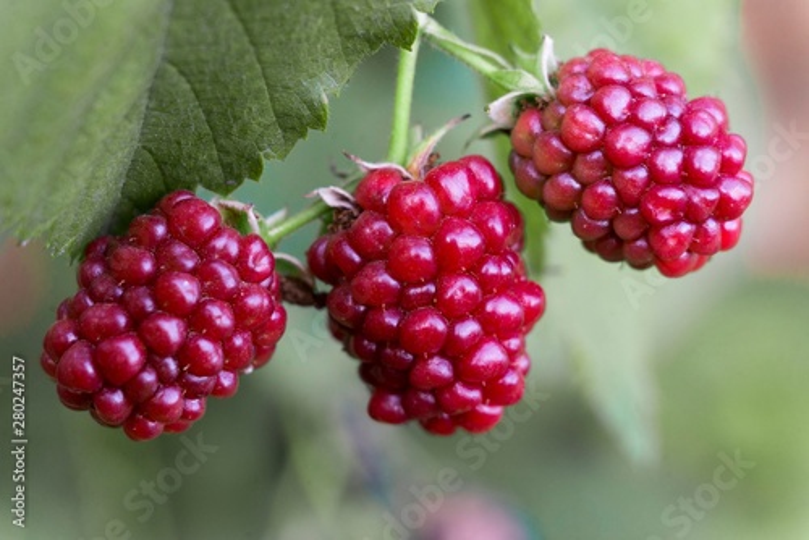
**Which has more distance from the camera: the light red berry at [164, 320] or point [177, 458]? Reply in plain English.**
Point [177, 458] is farther.

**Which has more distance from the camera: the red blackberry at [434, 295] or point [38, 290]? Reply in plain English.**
Point [38, 290] is farther.

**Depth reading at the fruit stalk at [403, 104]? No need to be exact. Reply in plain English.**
It's 155 mm away.

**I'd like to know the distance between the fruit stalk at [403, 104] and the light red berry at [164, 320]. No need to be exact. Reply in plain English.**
34 mm or so.

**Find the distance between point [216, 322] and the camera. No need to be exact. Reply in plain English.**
I'd say 139 mm.

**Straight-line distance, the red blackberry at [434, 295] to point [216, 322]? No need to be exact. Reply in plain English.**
About 21 mm, straight-line.

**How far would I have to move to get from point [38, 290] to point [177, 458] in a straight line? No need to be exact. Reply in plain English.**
I'd say 30 mm.

